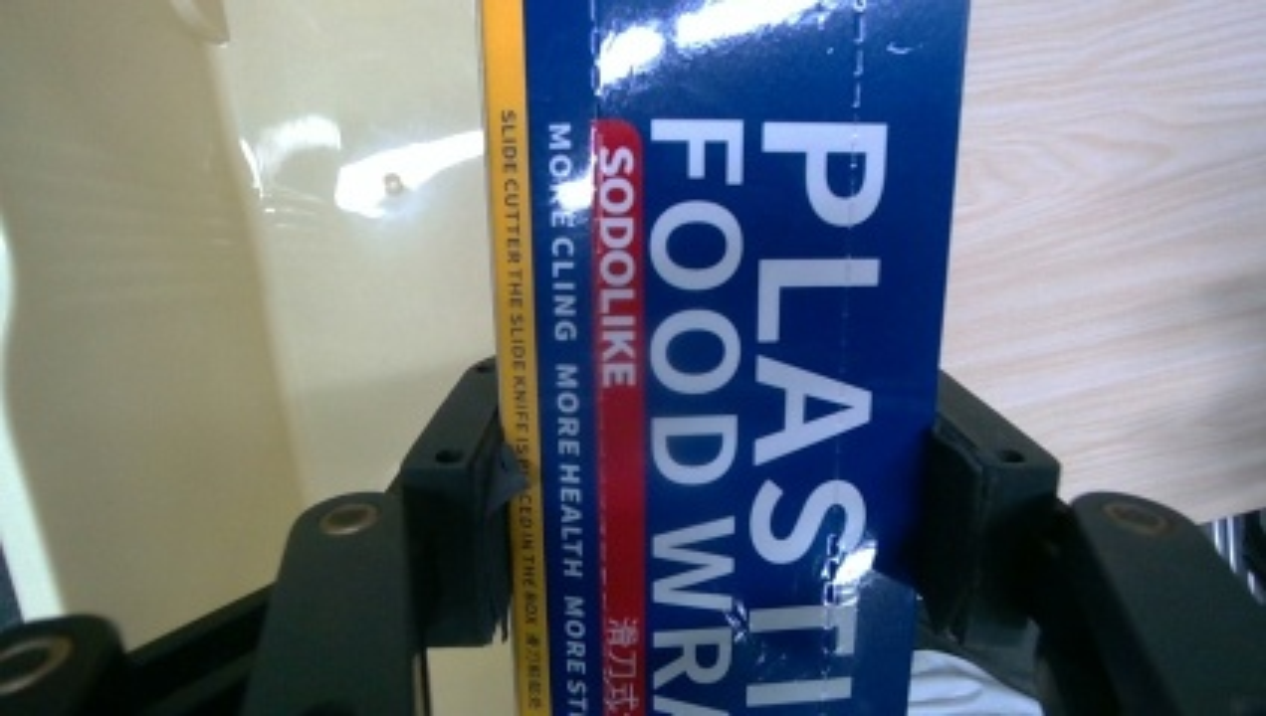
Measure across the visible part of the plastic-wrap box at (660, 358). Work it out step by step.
Real size ≈ 5.4 cm
Edges: (500, 358), (936, 358)
Apparent size = 936 - 500 = 436 px
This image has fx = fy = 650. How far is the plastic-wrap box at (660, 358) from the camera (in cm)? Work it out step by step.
Distance = focal length * real size / apparent size = 650 * 5.4 / 436 = 8.1 cm
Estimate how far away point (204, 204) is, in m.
0.27
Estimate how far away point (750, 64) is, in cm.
7.2
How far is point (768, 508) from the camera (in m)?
0.08
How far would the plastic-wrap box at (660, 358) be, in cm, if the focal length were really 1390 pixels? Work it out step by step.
Distance = focal length * real size / apparent size = 1390 * 5.4 / 436 = 17.2 cm
